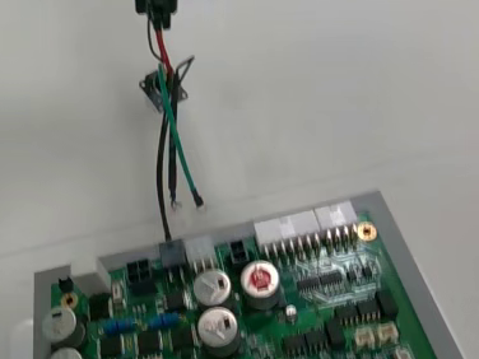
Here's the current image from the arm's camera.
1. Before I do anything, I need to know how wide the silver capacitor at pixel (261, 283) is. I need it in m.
0.017 metres
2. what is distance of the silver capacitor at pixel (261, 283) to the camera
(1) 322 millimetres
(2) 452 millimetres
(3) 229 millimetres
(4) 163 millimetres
3
